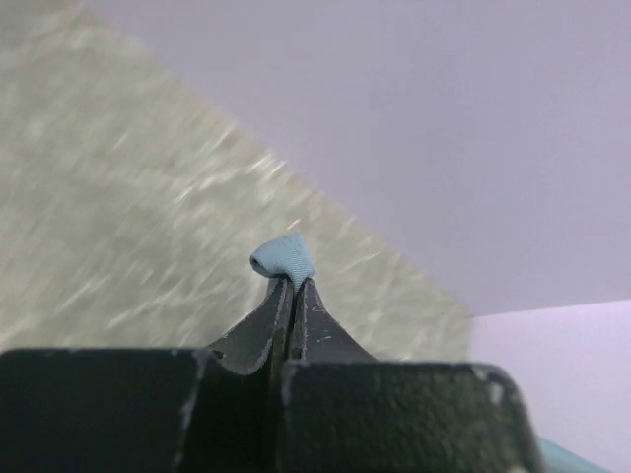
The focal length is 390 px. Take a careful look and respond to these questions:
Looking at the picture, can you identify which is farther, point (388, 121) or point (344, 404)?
point (388, 121)

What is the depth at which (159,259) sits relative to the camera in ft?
1.507

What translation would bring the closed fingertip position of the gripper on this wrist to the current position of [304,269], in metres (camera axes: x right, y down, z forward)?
(0.002, -0.006, 0.004)

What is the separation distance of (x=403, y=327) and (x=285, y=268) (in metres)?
0.679

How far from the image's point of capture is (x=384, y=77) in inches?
18.62

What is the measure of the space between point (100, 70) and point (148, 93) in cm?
5.9

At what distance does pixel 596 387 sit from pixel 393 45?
2.504 feet

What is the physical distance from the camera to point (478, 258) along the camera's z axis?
0.772m

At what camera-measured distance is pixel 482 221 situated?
2.193 ft

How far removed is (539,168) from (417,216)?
213mm

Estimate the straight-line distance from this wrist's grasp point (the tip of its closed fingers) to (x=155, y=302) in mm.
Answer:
348

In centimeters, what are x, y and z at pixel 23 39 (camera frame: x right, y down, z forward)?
(-31.3, -21.4, 41.1)

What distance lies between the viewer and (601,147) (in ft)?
1.605

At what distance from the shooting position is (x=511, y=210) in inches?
24.70

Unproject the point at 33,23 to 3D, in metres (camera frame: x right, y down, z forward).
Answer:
(-0.310, -0.238, 0.422)

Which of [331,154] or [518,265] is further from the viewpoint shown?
[518,265]

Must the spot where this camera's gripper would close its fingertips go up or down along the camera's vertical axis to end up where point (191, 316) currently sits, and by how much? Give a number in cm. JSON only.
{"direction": "down", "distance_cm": 7.7}

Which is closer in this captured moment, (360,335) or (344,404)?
(344,404)

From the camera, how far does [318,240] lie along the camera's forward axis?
66.4cm

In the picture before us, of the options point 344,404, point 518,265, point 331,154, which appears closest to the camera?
point 344,404

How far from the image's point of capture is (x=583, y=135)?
18.94 inches

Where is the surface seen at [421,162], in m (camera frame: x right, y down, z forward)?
(0.162, -0.116, 0.580)

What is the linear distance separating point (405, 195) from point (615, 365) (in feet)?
1.810

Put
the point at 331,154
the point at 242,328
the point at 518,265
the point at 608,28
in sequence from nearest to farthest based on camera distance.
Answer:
the point at 242,328 < the point at 608,28 < the point at 331,154 < the point at 518,265

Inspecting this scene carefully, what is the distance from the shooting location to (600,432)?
2.351ft

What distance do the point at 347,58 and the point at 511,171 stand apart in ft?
0.950

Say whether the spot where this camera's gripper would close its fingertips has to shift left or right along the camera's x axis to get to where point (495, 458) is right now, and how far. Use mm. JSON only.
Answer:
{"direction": "right", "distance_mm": 19}
